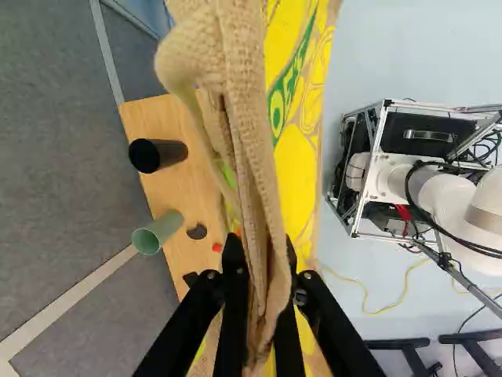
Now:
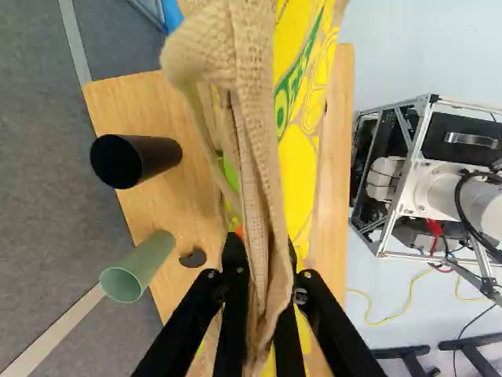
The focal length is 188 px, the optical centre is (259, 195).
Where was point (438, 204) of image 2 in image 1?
[396, 190]
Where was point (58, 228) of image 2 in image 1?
[103, 204]
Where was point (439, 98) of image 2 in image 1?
[393, 102]
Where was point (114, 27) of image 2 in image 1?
[139, 58]
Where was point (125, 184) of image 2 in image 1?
[149, 170]
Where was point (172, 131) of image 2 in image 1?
[181, 136]
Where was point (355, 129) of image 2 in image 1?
[341, 130]
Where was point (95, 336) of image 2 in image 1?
[125, 284]
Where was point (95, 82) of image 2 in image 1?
[127, 103]
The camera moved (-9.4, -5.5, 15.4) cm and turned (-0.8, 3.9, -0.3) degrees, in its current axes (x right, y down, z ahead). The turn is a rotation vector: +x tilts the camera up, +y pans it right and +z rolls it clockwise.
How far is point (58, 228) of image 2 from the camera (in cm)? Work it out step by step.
Match in image 1: (103, 204)
Lens distortion: too large to triangulate
Depth ~ 38.9 cm
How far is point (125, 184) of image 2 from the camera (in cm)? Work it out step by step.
Match in image 1: (149, 170)
Lens distortion: small
Without the rotation = (149, 170) rotated by (0.8, -3.9, 0.3) degrees = (131, 166)
Parallax in y = 166 - 184 = -18 px
Pixels from centre = 166 - 195 = -29 px
Depth = (focal length * move down - pixels from centre * move ahead) / parallax = (188 * (-5.5) - (-29) * 15.4) / (-18) = (-1034 - (-446.6)) / (-18) = -587.4 / (-18) = 32.6 cm
